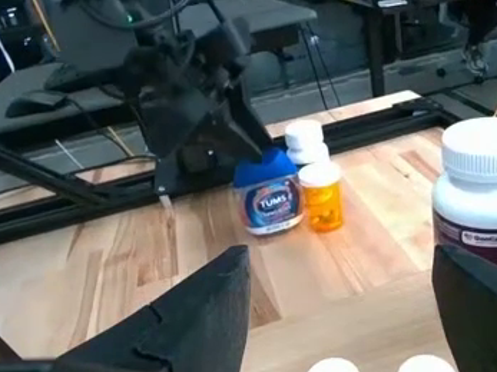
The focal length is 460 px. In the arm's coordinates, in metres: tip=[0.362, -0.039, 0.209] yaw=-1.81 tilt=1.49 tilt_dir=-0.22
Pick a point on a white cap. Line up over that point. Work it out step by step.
White cap: at (491, 145)
Going straight down, the gripper lands: below the picture
Offset right in the picture ≈ 0.082 m
Offset up in the picture ≈ 0.136 m
Picture right, in the arm's axes = (cos(yaw), sin(yaw)) = (cos(-1.81), sin(-1.81)) = (-0.237, -0.972)
Picture up, in the arm's axes = (-sin(yaw), cos(yaw)) = (0.972, -0.237)
Move = offset right × picture right + offset up × picture up = 0.082 × (-0.237, -0.972) + 0.136 × (0.972, -0.237) = (0.113, -0.112) m
New position = tip + move = (0.362, -0.039) + (0.113, -0.112) = (0.475, -0.151) m
Length of the move = √(0.113² + (-0.112)²) = 0.159 m
Lined up to begin with (within 0.02 m)? 0.159 ≥ 0.02, so no
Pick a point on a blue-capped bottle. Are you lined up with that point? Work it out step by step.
Blue-capped bottle: at (265, 182)
Going straight down, the gripper lands: below the picture
Offset right in the picture ≈ -0.074 m
Offset up in the picture ≈ 0.342 m
Picture right, in the arm's axes = (cos(yaw), sin(yaw)) = (cos(-1.81), sin(-1.81)) = (-0.237, -0.972)
Picture up, in the arm's axes = (-sin(yaw), cos(yaw)) = (0.972, -0.237)
Move = offset right × picture right + offset up × picture up = -0.074 × (-0.237, -0.972) + 0.342 × (0.972, -0.237) = (0.350, -0.009) m
New position = tip + move = (0.362, -0.039) + (0.350, -0.009) = (0.712, -0.048) m
Length of the move = √(0.350² + (-0.009)²) = 0.350 m
Lined up (within 0.02 m)? 0.350 ≥ 0.02, so no
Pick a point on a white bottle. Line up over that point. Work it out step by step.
White bottle: at (491, 196)
Going straight down, the gripper lands: below the picture
Offset right in the picture ≈ 0.079 m
Offset up in the picture ≈ 0.126 m
Picture right, in the arm's axes = (cos(yaw), sin(yaw)) = (cos(-1.81), sin(-1.81)) = (-0.237, -0.972)
Picture up, in the arm's axes = (-sin(yaw), cos(yaw)) = (0.972, -0.237)
Move = offset right × picture right + offset up × picture up = 0.079 × (-0.237, -0.972) + 0.126 × (0.972, -0.237) = (0.104, -0.107) m
New position = tip + move = (0.362, -0.039) + (0.104, -0.107) = (0.466, -0.146) m
Length of the move = √(0.104² + (-0.107)²) = 0.149 m
Lined up to begin with (within 0.02 m)? 0.149 ≥ 0.02, so no
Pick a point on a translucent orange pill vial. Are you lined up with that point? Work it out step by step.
Translucent orange pill vial: at (320, 175)
Going straight down, the gripper lands: below the picture
Offset right in the picture ≈ -0.018 m
Offset up in the picture ≈ 0.348 m
Picture right, in the arm's axes = (cos(yaw), sin(yaw)) = (cos(-1.81), sin(-1.81)) = (-0.237, -0.972)
Picture up, in the arm's axes = (-sin(yaw), cos(yaw)) = (0.972, -0.237)
Move = offset right × picture right + offset up × picture up = -0.018 × (-0.237, -0.972) + 0.348 × (0.972, -0.237) = (0.343, -0.065) m
New position = tip + move = (0.362, -0.039) + (0.343, -0.065) = (0.705, -0.104) m
Length of the move = √(0.343² + (-0.065)²) = 0.349 m
Lined up (within 0.02 m)? 0.349 ≥ 0.02, so no
